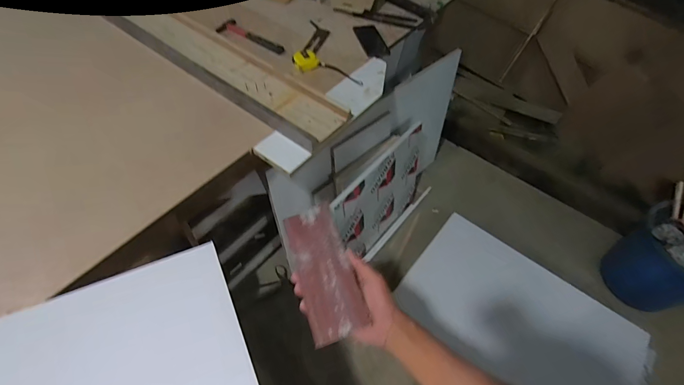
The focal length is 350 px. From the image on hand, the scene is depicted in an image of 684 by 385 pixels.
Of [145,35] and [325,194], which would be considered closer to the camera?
[145,35]

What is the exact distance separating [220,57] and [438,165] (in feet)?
4.663

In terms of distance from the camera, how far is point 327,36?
122.1 centimetres

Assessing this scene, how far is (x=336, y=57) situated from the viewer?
117.0 cm

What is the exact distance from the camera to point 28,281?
0.631 metres

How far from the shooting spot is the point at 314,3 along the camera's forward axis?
1.328 m

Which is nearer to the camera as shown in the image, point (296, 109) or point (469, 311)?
point (296, 109)

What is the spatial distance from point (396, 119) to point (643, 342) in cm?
134.4

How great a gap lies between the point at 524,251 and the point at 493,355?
61.1cm

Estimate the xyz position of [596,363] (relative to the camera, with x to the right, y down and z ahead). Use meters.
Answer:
(1.010, 0.677, 1.401)

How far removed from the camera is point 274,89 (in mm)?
960

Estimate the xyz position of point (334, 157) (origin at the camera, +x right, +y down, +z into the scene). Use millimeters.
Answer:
(-26, -122, 1254)

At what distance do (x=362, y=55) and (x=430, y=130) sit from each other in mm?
847

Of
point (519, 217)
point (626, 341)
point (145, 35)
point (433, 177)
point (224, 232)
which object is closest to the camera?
point (145, 35)

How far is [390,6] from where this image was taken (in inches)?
53.91

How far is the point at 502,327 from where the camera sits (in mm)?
1500

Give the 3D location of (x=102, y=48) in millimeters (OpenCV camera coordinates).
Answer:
(-700, -421, 1034)

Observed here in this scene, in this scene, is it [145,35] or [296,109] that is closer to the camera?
[296,109]

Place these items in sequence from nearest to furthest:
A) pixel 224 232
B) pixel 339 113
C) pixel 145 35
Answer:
pixel 339 113 < pixel 145 35 < pixel 224 232

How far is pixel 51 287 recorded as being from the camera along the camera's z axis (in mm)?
630

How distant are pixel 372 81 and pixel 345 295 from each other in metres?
0.732

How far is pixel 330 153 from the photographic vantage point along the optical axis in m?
1.227

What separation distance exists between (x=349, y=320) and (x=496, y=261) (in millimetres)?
1345
